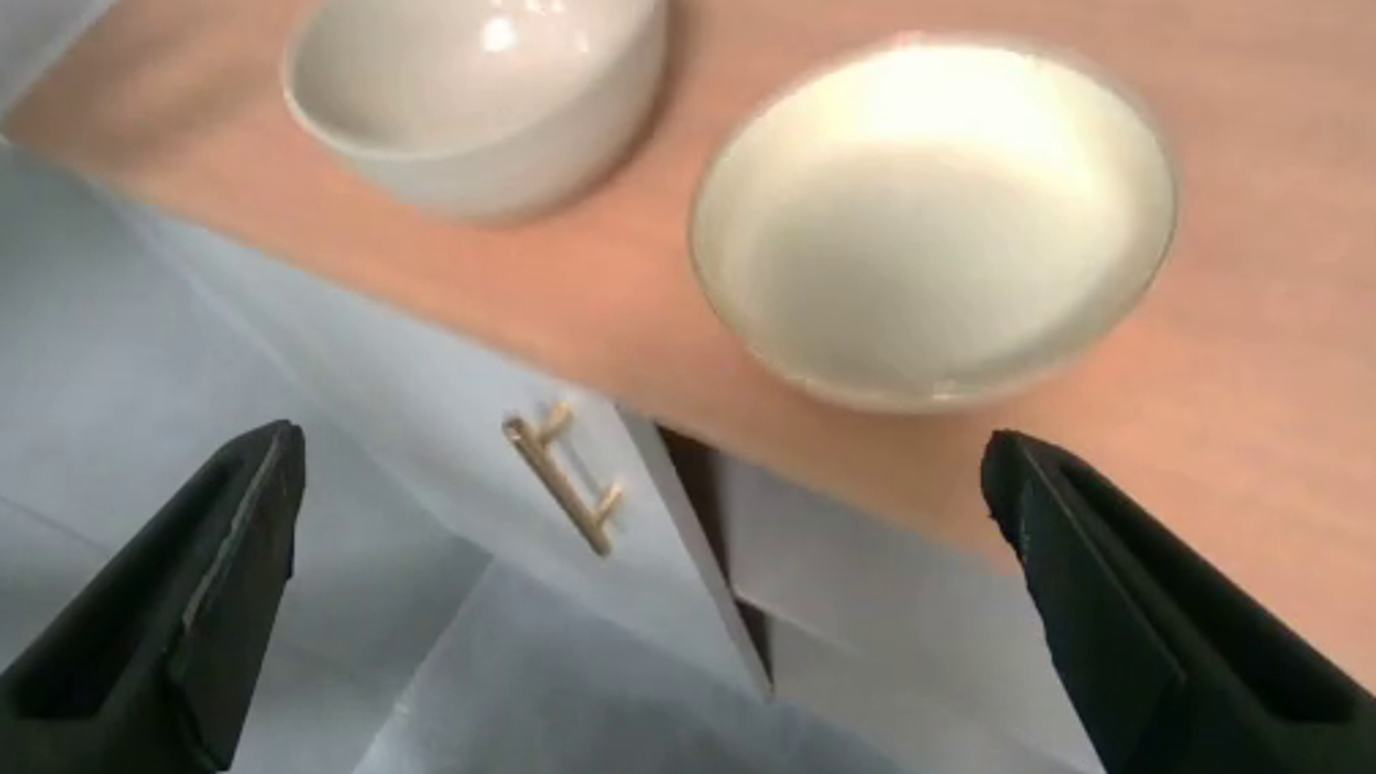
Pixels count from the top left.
the small bowl near x=935, y=203 physical width (inches) = 6.3
